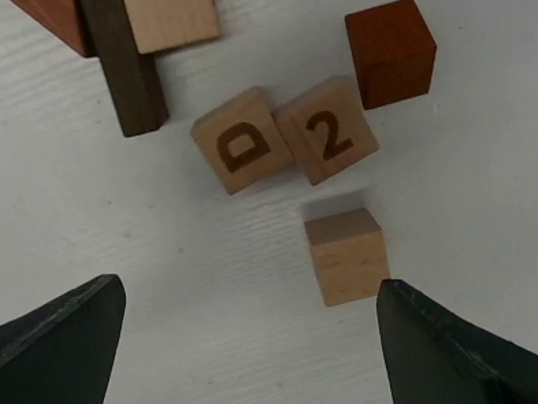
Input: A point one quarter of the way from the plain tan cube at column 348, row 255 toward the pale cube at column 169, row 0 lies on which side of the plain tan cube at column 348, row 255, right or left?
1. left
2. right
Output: 1.
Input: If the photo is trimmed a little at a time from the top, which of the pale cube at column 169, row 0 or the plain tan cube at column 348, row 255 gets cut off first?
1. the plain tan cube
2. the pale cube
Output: 2.
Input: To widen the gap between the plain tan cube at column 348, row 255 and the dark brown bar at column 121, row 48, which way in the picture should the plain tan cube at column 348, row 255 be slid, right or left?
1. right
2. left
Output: 1.
